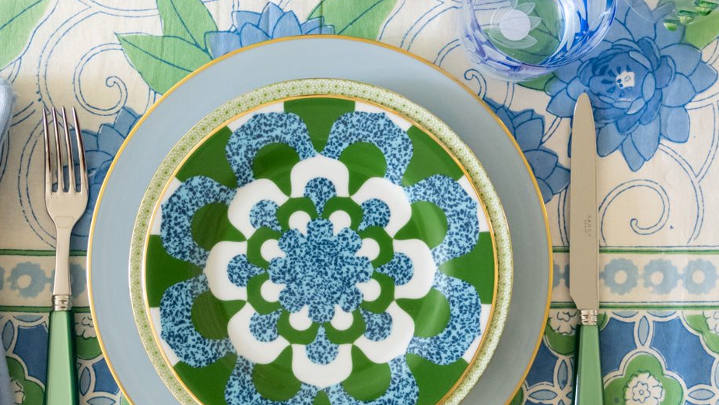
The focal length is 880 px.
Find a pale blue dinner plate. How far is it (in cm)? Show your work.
Pixel: (230, 88)
Edges: (92, 308), (544, 215)
Size in the image = sqrt((544 - 92)**2 + (308 - 215)**2) = 461 px
Physical size ~ 26.9 cm
Distance from the camera = focal length * physical size / size in the image = 880 * 26.9 / 461 = 51.3 cm
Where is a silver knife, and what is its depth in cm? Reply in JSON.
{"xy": [588, 307], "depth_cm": 52.5}
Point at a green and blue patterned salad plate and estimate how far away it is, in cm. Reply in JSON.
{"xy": [319, 269], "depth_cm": 50.2}
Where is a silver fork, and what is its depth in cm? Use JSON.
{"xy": [59, 315], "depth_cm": 51.9}
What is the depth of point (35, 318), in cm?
53.4
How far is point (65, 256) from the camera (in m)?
0.53
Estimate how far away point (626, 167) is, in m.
0.55
